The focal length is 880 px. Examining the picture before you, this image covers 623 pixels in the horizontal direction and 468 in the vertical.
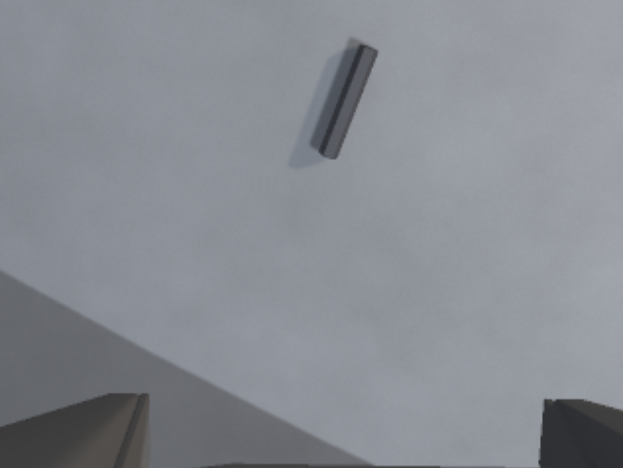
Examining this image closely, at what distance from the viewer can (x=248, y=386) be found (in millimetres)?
322

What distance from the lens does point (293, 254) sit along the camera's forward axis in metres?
0.307

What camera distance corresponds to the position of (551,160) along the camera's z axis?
297mm

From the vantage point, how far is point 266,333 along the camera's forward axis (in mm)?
316

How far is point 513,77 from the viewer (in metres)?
0.288

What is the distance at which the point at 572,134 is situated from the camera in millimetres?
295

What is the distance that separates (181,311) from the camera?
0.313 meters

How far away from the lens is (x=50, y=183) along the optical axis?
0.297 meters

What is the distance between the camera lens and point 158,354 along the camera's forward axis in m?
0.318
